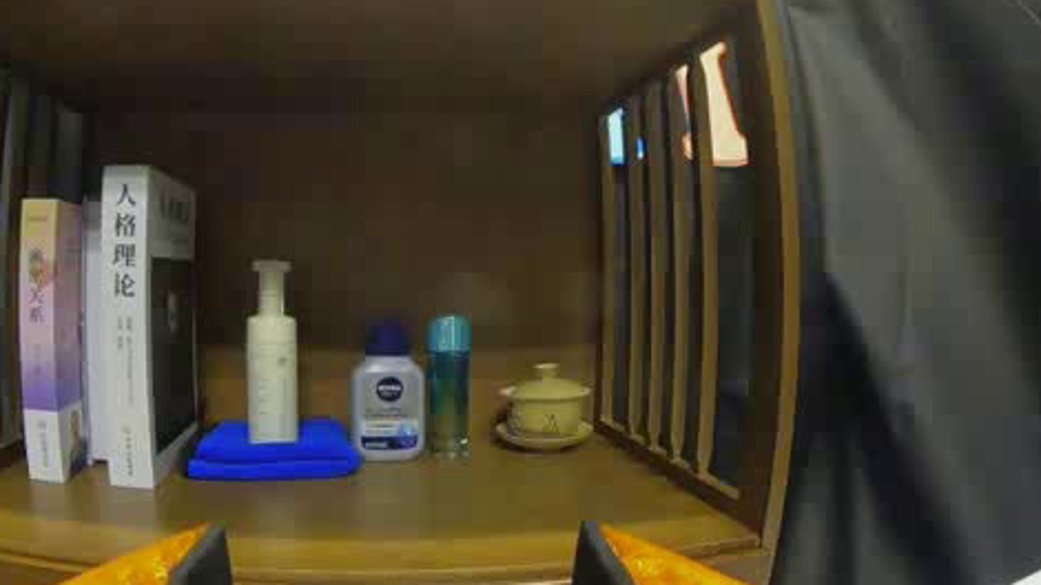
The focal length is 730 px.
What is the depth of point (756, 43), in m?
0.406
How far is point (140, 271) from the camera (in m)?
0.491
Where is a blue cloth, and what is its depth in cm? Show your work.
Pixel: (317, 455)
Edge pixels: (190, 453), (350, 446)
Span in the image = √((350 - 190)² + (453 - 446)²) = 160 px
Real span ≈ 12.5 cm
Distance from the camera = focal length · real span / span in the image = 730 · 12.5 / 160 = 57.0 cm
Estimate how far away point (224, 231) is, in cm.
70.7
